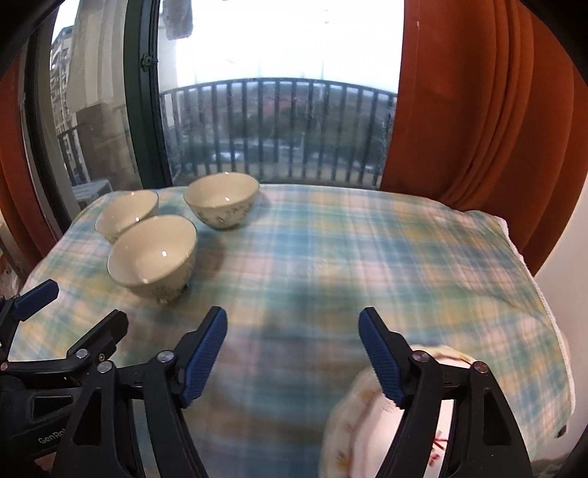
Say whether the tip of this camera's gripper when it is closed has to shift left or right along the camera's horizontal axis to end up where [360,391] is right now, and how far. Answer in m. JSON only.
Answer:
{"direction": "right", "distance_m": 0.055}

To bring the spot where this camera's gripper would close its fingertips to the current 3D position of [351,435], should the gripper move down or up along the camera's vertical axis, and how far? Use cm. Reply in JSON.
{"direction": "down", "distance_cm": 10.2}

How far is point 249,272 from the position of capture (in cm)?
30.3

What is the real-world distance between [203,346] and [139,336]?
0.208 m

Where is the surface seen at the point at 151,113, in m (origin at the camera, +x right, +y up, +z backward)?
(-0.416, 0.409, -0.477)

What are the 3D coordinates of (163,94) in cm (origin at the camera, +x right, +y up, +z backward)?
(-38.2, 46.7, -46.8)

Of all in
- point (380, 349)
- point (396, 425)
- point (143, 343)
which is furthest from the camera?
point (143, 343)

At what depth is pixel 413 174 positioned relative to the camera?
1.494ft

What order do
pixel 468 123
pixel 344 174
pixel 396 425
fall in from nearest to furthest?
1. pixel 396 425
2. pixel 468 123
3. pixel 344 174

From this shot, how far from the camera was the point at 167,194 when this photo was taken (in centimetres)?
45.5

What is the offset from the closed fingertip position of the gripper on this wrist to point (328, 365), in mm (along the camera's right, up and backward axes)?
(36, -81, -84)

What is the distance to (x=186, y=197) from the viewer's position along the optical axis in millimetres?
324

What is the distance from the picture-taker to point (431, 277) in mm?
306

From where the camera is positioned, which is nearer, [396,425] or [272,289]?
[396,425]

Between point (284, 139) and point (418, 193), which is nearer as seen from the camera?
point (418, 193)

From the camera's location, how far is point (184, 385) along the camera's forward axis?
6.2 cm

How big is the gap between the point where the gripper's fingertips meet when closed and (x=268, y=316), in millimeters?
134

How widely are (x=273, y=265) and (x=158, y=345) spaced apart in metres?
0.188

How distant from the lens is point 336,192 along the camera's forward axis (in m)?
0.460

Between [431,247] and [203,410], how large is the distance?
42.4cm

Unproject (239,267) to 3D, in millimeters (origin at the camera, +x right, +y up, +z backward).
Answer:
(-74, -21, -310)

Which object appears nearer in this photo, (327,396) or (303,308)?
(327,396)

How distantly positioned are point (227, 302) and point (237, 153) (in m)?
0.501

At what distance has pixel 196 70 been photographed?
426mm

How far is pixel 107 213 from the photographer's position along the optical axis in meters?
0.298

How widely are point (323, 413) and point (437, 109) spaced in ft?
1.796

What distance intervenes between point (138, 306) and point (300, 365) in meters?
0.219
